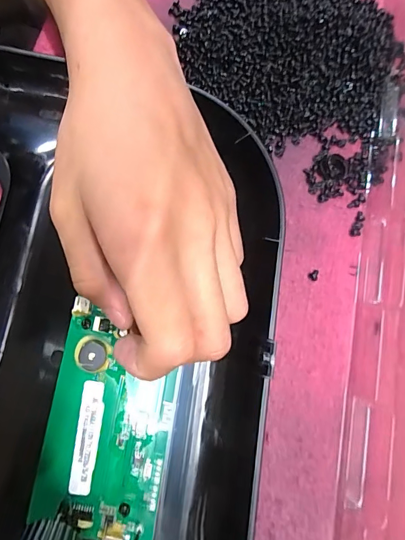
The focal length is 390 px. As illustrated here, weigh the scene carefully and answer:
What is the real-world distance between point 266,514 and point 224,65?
24.5cm

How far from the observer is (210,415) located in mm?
226

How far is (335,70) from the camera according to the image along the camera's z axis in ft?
0.75

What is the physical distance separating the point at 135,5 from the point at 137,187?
0.10 m

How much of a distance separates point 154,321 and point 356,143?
0.592 feet

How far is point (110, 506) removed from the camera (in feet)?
0.69

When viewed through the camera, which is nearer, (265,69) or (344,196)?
(265,69)

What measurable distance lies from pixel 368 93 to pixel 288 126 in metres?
0.06

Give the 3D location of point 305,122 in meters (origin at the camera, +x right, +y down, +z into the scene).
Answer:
(0.063, -0.095, 0.234)

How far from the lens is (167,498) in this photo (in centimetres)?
21.9

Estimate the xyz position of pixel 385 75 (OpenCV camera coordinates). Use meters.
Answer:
(0.115, -0.126, 0.239)

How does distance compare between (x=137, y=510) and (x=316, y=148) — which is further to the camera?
(x=316, y=148)

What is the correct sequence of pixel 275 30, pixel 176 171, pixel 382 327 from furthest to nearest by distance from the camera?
1. pixel 382 327
2. pixel 275 30
3. pixel 176 171

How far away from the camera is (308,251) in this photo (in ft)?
0.79

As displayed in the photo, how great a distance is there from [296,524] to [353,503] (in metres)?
0.03

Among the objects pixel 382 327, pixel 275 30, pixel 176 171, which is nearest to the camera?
pixel 176 171

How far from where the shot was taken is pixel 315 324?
23.9cm

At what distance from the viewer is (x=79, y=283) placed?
16.0 cm

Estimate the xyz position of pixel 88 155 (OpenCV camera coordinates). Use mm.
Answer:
(-44, -45, 139)

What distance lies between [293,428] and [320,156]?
153mm

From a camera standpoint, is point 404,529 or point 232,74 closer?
point 232,74

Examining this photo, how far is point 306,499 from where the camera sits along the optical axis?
0.24 meters

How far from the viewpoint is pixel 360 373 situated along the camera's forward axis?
9.56 inches
